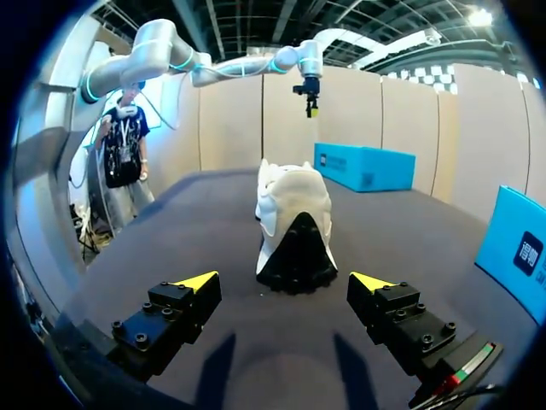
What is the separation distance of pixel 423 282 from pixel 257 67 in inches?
35.83

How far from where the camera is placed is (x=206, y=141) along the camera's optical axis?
1777 mm

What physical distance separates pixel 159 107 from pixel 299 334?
215.3cm

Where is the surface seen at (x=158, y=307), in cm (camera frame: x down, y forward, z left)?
(4.7, 6.0, 6.0)

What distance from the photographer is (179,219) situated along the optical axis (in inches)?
13.32

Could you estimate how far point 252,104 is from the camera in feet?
5.052

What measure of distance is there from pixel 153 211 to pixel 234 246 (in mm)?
295

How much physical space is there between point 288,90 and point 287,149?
0.642 meters

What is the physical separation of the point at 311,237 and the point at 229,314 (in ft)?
0.359

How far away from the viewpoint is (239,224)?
0.328 meters

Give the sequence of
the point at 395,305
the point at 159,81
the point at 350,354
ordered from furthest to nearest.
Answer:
1. the point at 159,81
2. the point at 350,354
3. the point at 395,305

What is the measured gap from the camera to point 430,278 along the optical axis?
0.170m

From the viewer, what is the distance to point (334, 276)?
7.75 inches

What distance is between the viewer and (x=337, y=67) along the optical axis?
5.019 ft

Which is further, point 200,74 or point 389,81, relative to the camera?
point 389,81

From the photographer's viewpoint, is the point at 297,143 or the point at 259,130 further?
the point at 297,143

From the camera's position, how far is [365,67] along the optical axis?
3.985 metres

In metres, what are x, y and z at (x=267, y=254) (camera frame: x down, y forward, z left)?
(0.048, 0.193, 0.019)

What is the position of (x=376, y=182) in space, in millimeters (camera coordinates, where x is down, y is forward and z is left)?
(-92, 536, -304)

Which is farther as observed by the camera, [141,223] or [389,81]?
[389,81]

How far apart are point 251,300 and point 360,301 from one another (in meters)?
0.117

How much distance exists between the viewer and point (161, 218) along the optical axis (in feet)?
1.128

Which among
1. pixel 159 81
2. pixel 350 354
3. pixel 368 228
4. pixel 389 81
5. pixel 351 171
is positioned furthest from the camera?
pixel 389 81
